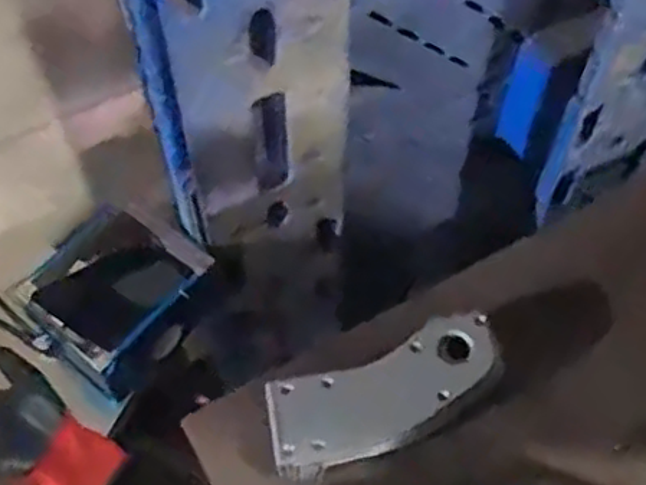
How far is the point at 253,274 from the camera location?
829mm

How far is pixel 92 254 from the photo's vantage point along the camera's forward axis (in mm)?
793

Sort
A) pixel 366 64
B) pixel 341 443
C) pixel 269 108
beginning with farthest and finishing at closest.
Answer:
pixel 366 64 > pixel 269 108 > pixel 341 443

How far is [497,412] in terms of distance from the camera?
27.00 inches

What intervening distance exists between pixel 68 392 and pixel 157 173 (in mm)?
279

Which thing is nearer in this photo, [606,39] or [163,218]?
[606,39]

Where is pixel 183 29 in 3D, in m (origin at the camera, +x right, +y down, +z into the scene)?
(-0.095, -0.146, 0.561)

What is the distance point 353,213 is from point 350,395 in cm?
47.4

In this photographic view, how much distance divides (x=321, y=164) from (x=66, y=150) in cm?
28.1

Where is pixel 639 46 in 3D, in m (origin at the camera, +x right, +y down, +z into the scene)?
(0.313, -0.196, 0.862)

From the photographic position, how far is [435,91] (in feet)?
3.20

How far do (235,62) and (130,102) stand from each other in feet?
0.94

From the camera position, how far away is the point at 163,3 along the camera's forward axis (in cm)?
54.3

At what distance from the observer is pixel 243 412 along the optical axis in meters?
0.66

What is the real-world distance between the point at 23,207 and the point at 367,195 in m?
0.42

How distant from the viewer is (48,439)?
0.73 meters

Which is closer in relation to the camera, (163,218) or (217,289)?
(217,289)

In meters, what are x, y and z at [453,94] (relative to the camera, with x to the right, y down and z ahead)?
(0.152, -0.174, 0.994)

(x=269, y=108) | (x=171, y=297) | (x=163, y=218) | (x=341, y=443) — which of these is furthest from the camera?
(x=163, y=218)

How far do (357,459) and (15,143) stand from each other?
1.485 feet

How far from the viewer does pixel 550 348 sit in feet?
2.29

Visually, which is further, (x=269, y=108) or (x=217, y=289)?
(x=217, y=289)

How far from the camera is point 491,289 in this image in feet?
2.59
